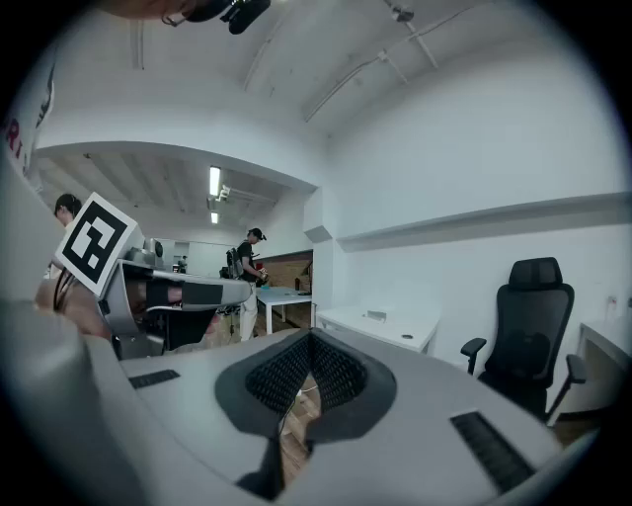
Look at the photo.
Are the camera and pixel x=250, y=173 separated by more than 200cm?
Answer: No
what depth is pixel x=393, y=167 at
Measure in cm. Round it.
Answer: 118cm
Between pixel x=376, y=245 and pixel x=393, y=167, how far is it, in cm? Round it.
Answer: 78cm
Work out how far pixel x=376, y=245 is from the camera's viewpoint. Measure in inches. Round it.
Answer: 58in
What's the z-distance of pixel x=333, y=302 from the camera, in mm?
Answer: 1647mm
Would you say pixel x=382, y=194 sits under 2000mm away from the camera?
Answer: Yes
